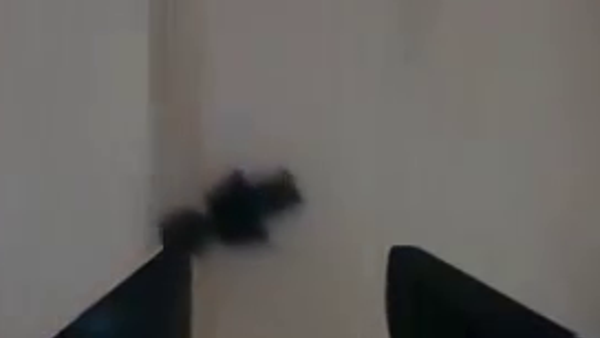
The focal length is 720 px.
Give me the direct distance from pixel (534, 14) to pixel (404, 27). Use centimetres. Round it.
That's roughly 3 centimetres.

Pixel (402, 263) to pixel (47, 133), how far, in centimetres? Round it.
Close to 11 centimetres.

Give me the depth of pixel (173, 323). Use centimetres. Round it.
It's 8 centimetres away.

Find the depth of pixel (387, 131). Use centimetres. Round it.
Estimated at 18 centimetres.

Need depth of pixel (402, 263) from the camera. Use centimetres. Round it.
I'd say 10 centimetres.

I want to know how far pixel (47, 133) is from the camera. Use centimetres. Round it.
Approximately 17 centimetres.

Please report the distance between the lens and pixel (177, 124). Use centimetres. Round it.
Looks like 18 centimetres.

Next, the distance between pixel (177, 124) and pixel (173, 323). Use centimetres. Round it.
10 centimetres

